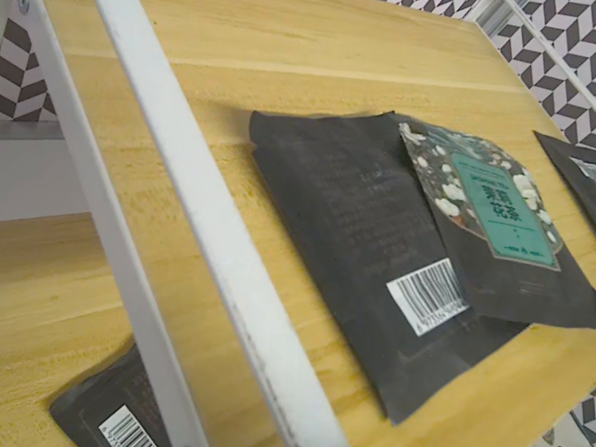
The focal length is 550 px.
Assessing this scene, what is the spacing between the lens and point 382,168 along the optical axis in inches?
7.58

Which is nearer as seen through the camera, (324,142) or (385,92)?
(324,142)

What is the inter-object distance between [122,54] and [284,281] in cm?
6.8

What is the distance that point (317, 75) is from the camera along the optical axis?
8.36 inches

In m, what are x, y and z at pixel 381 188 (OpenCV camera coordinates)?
(0.027, -0.012, 0.187)

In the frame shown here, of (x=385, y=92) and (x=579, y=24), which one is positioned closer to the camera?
(x=385, y=92)

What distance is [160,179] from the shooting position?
133 mm

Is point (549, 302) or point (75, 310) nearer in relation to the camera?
point (549, 302)

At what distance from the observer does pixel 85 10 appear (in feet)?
0.472

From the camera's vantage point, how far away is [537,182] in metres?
0.280

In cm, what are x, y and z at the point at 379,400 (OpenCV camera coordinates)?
(2.0, 4.1, 14.6)

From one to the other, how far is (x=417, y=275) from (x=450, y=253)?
0.074 feet

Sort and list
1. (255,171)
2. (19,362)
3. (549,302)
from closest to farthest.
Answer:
(255,171) → (549,302) → (19,362)

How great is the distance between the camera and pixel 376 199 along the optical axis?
18.1cm

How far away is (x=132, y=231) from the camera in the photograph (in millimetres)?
123

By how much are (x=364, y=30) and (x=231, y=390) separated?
0.629 feet

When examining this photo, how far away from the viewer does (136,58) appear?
117 mm

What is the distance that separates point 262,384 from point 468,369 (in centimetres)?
9.2

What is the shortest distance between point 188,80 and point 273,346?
0.306ft

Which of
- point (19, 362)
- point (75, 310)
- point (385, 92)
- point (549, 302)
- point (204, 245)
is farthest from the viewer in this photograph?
point (75, 310)

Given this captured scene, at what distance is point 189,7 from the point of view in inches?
7.25

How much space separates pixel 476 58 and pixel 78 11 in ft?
0.837

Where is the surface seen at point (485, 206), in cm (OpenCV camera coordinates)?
(7.2, -0.8, 22.2)
